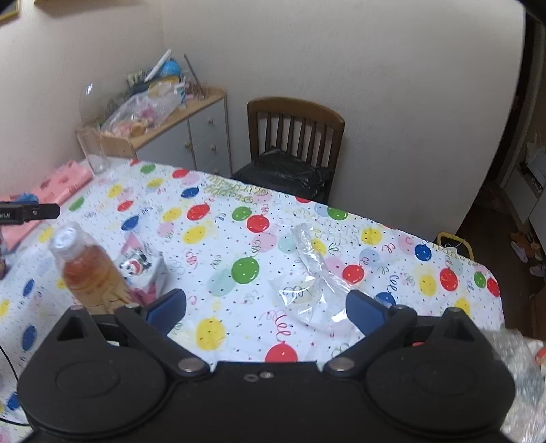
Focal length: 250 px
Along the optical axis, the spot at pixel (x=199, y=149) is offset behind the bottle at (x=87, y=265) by 80.0 cm.
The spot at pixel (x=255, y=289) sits 37.2 cm from the camera.
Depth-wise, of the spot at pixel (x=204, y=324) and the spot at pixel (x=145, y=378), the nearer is the spot at pixel (x=145, y=378).
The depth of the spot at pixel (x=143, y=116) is 72.8 cm.
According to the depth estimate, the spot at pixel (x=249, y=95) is 103.7 cm from the camera.
